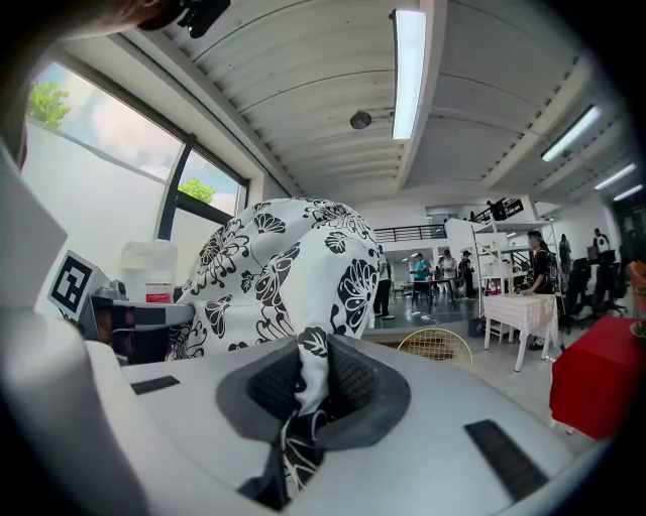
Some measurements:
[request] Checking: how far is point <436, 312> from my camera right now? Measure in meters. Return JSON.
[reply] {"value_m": 2.797}
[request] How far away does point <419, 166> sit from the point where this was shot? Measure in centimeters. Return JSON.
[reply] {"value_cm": 200.0}
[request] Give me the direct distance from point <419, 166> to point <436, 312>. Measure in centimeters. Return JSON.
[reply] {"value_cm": 296.5}
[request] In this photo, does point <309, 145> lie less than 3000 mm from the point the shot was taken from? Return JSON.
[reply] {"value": true}
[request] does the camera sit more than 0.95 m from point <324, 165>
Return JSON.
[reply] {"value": true}
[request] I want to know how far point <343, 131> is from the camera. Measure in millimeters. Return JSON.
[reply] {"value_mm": 1501}
